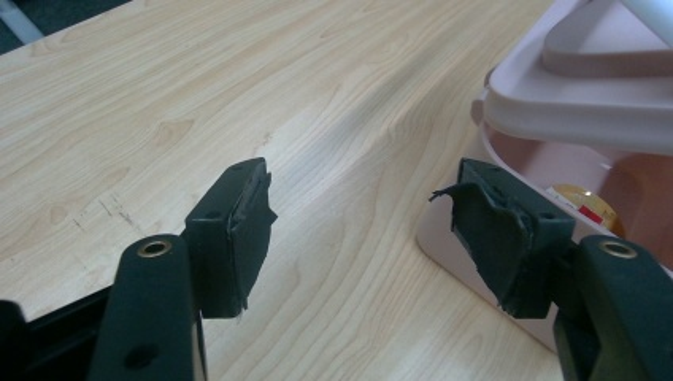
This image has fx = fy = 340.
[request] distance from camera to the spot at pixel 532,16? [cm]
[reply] 45.7 centimetres
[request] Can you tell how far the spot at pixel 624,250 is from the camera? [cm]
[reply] 6.9 centimetres
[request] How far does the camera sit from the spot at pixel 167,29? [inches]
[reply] 14.3 inches
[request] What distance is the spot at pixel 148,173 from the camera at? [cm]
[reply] 27.6 centimetres
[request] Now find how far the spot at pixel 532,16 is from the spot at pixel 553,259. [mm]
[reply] 504 millimetres
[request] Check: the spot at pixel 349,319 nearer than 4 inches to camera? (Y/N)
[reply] N
